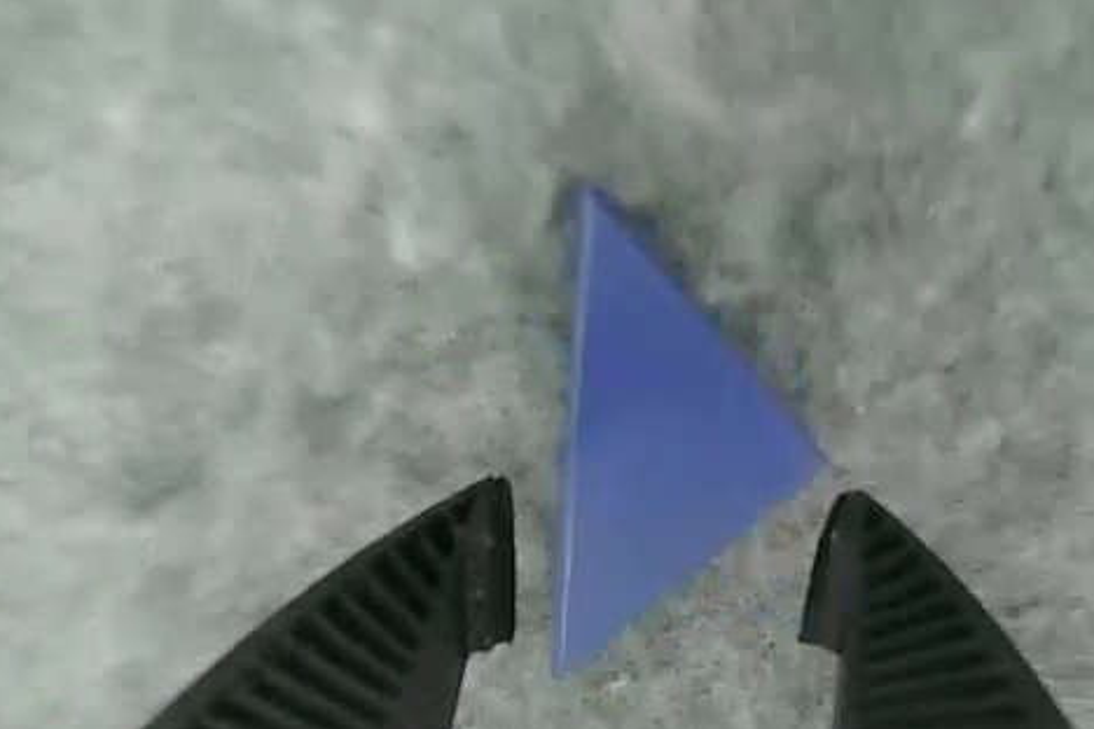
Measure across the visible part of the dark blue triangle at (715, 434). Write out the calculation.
Physical size: about 3.4 cm
Endpoints: (566, 428), (814, 438)
Size in the image = sqrt((814 - 566)^2 + (438 - 428)^2) = 248 px
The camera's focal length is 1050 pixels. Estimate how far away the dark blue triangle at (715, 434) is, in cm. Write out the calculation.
Depth = focal length * physical size / size in the image = 1050 * 3.4 / 248 = 14.4 cm
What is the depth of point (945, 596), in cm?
10.7
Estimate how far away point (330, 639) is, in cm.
9.9
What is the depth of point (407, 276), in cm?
14.3
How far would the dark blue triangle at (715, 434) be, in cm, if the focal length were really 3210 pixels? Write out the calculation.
Depth = focal length * physical size / size in the image = 3210 * 3.4 / 248 = 44.0 cm
